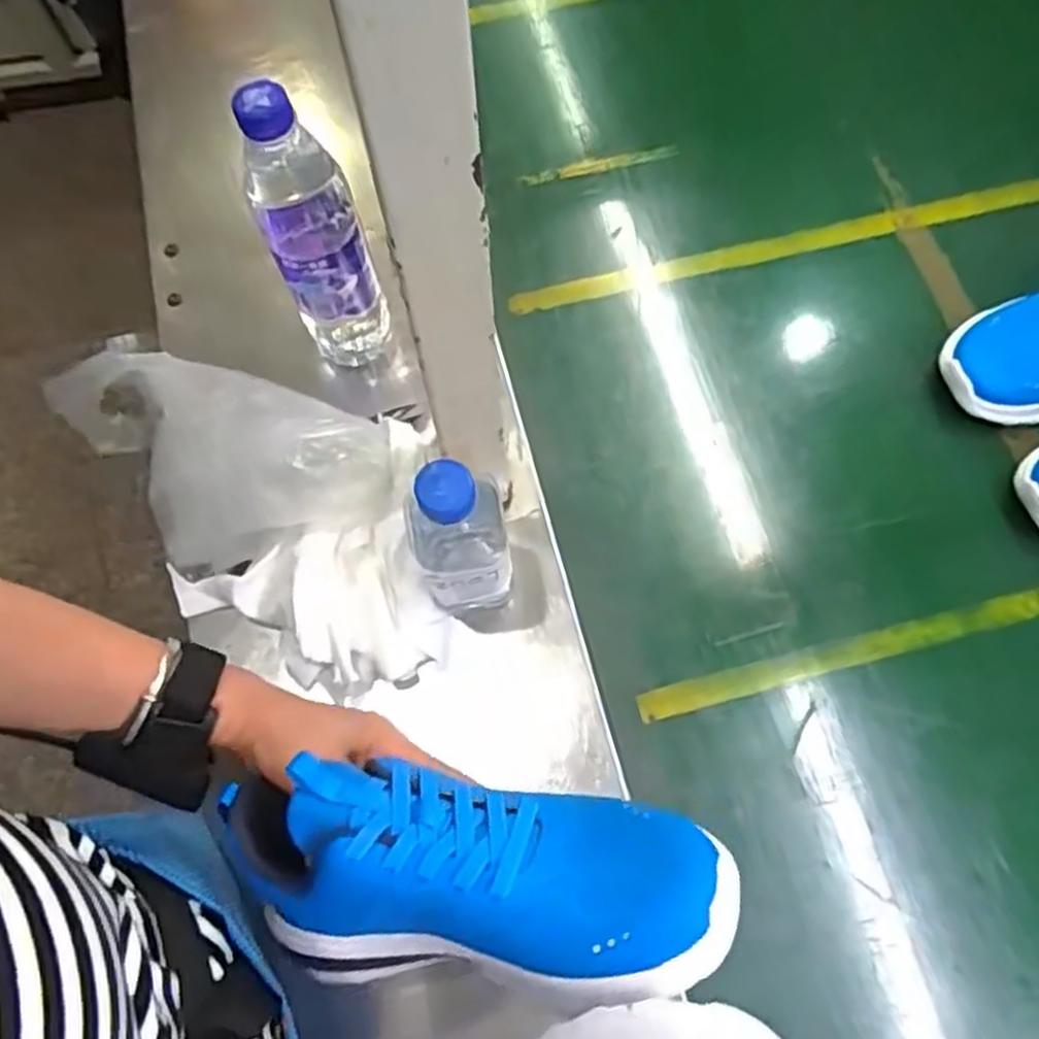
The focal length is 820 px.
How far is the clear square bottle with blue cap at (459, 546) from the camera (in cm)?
51.0
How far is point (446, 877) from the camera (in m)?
0.342
